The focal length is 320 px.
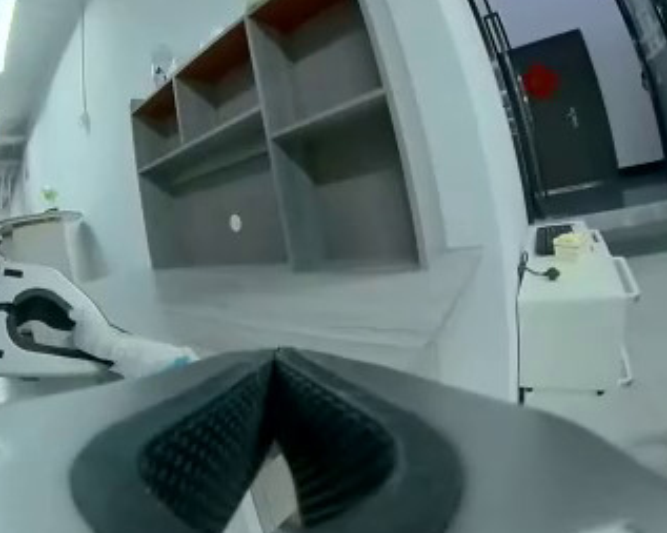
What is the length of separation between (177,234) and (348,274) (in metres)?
0.733

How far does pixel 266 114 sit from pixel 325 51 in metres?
0.203

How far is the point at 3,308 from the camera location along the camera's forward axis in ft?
0.568

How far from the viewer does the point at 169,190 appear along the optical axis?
38.68 inches

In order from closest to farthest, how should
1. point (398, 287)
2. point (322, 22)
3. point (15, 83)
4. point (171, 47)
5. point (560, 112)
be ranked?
point (398, 287) → point (322, 22) → point (171, 47) → point (15, 83) → point (560, 112)

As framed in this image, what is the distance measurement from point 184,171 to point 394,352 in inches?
36.61

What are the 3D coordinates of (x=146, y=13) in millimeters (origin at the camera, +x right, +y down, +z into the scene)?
(-757, -1025, 891)

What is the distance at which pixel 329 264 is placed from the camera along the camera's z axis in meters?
0.674

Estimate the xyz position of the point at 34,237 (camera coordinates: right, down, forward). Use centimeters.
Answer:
(-147.6, -6.5, 117.5)

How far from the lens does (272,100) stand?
57.2 cm

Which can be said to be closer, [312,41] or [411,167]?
[411,167]

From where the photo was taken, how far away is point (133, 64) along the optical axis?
1.015 metres

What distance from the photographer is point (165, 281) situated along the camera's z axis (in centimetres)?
73.6

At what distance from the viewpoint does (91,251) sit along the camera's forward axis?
69.07 inches

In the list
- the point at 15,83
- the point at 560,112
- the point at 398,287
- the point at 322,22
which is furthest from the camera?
the point at 560,112

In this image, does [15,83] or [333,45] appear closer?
[333,45]

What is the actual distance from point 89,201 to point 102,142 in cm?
46.9

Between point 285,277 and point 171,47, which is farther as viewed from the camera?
point 171,47

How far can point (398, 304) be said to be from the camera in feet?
1.223

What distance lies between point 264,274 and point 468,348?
1.402ft

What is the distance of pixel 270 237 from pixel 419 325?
0.569m

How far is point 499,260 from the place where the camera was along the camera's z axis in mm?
542

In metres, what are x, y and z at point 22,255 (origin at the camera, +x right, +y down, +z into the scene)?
(-1.521, 0.040, 1.143)
